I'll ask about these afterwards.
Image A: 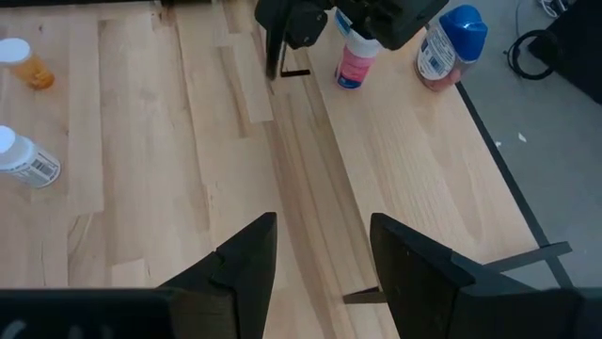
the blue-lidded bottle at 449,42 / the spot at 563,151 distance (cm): 181.3
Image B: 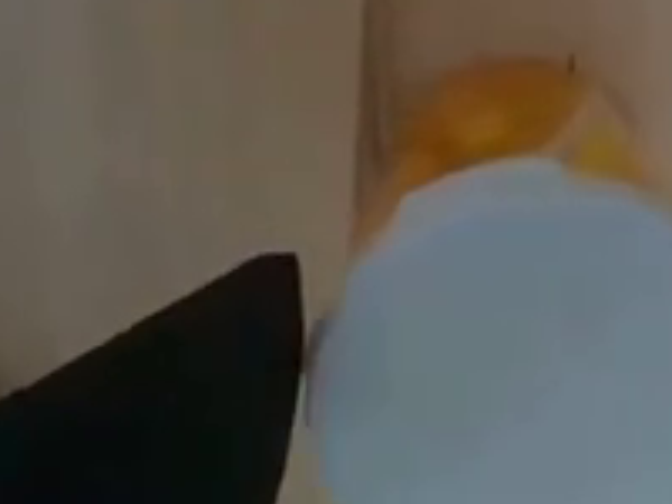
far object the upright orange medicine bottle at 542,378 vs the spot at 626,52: spot at 626,52
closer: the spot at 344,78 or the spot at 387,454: spot at 387,454
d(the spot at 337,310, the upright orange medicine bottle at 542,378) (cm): 1.9
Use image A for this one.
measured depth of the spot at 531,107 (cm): 174.3
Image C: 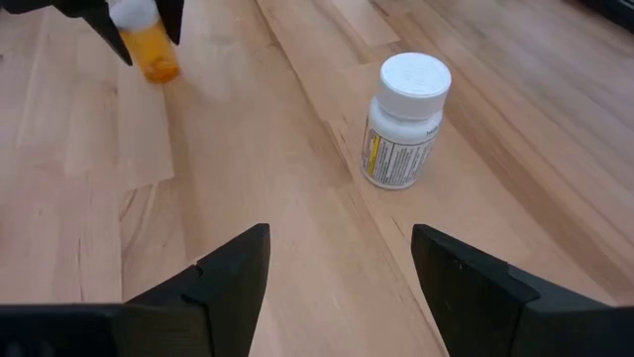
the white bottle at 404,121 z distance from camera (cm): 20.3
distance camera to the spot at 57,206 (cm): 25.6
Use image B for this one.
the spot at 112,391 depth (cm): 7.8
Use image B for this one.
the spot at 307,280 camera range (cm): 17.2
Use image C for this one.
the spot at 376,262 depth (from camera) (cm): 22.5
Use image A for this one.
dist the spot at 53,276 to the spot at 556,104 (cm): 236.0
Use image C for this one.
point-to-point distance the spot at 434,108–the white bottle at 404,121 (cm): 1.9
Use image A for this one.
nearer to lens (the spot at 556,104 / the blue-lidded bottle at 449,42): blue-lidded bottle at 449,42
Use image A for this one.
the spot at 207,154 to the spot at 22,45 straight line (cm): 29.9
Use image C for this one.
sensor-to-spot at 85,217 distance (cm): 25.0
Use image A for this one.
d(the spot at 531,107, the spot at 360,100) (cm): 187.1
